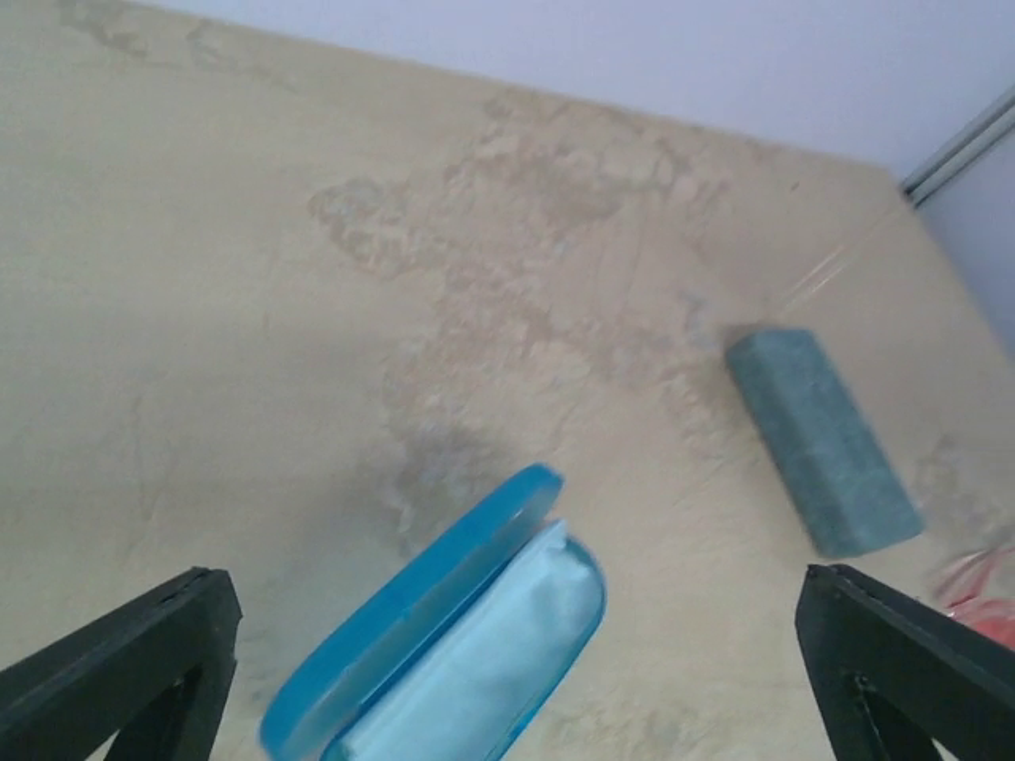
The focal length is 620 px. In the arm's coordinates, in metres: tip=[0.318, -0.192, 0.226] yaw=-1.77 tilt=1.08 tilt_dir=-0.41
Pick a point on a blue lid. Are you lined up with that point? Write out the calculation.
Blue lid: at (343, 677)
Where the gripper would land if lowered straight down: (347, 718)
Error right in the image ≈ -0.008 m
Error up in the image ≈ 0.009 m
Image right, in the arm's axes = (cos(yaw), sin(yaw)) = (cos(-1.77), sin(-1.77)) = (-0.198, -0.980)
Image up, in the arm's axes = (-sin(yaw), cos(yaw)) = (0.980, -0.198)
Move = error right · image right + error up · image up = -0.008 · (-0.198, -0.980) + 0.009 · (0.980, -0.198) = (0.010, 0.006) m
Goal = tip + move = (0.318, -0.192) + (0.010, 0.006) = (0.328, -0.186) m
Distance to move = √(0.010² + 0.006²) = 0.012 m
Lined up (within 0.02 m)? 0.012 < 0.02, so yes
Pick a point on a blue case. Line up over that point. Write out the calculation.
Blue case: at (505, 595)
Where the gripper would land if lowered straight down: (347, 718)
Error right in the image ≈ 0.071 m
Error up in the image ≈ 0.058 m
Image right, in the arm's axes = (cos(yaw), sin(yaw)) = (cos(-1.77), sin(-1.77)) = (-0.198, -0.980)
Image up, in the arm's axes = (-sin(yaw), cos(yaw)) = (0.980, -0.198)
Move = error right · image right + error up · image up = 0.071 · (-0.198, -0.980) + 0.058 · (0.980, -0.198) = (0.043, -0.081) m
Goal = tip + move = (0.318, -0.192) + (0.043, -0.081) = (0.361, -0.273) m
Distance to move = √(0.043² + (-0.081)²) = 0.092 m
Lined up before the move (within 0.02 m)? 0.092 ≥ 0.02, so no
